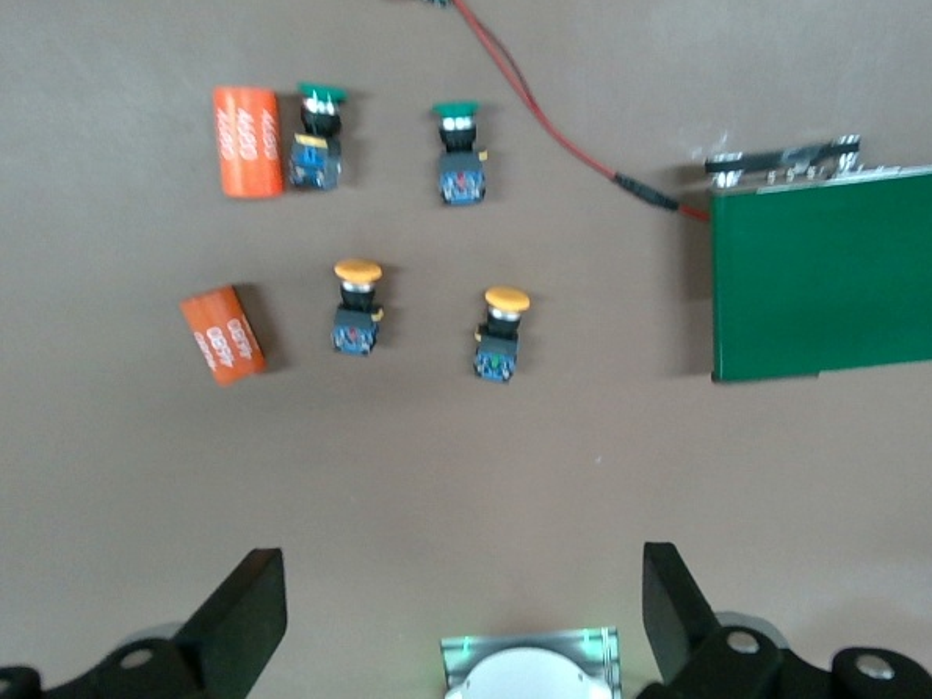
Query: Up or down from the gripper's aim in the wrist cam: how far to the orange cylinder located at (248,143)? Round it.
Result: 18 centimetres up
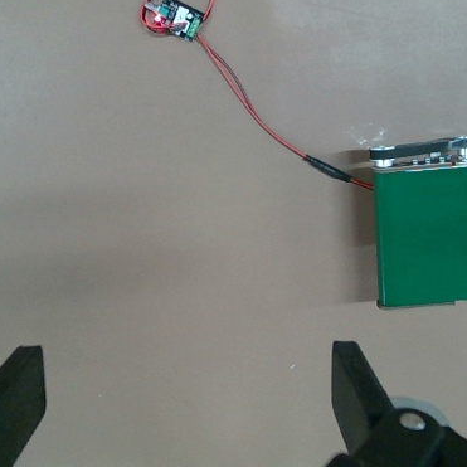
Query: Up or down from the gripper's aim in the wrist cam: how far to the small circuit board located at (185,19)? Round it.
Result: 20 centimetres up
